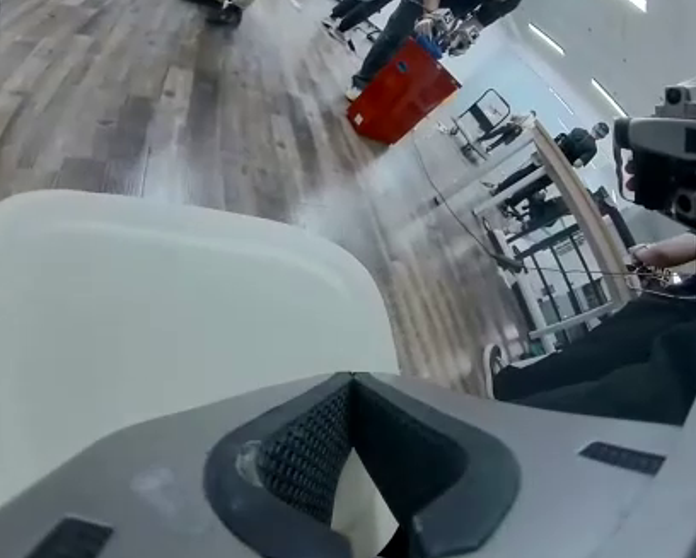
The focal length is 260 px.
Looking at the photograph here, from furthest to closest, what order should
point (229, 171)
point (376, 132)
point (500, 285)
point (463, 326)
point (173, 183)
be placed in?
point (500, 285) > point (376, 132) > point (463, 326) > point (229, 171) > point (173, 183)

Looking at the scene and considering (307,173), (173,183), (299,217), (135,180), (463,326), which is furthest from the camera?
(463,326)

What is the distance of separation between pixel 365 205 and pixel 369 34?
3.82 metres

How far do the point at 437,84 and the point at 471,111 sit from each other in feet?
7.90

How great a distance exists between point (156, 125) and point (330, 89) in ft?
3.63

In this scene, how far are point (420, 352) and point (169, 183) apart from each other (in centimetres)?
91.3

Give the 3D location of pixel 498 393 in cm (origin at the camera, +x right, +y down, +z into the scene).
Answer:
(64.8, 51.0, 99.9)

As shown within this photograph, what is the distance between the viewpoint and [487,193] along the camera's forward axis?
2747mm

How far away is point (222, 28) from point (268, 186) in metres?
1.09

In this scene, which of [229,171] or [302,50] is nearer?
[229,171]

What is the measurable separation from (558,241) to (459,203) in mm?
864

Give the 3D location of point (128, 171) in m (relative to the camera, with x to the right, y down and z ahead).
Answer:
(-0.519, -0.239, 0.464)

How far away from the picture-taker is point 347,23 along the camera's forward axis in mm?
1824

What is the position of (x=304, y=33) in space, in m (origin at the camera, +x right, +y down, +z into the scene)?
(-0.349, -1.931, 1.494)

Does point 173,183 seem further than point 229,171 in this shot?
No

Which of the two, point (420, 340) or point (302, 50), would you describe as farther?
point (302, 50)

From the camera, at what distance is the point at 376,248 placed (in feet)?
3.09

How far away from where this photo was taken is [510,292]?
1835 mm

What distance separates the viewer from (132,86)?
1.669 ft

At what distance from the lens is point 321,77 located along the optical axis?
1.28 metres

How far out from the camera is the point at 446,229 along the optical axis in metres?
1.45

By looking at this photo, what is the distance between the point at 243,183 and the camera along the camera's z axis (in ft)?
2.20

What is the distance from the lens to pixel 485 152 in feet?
9.65
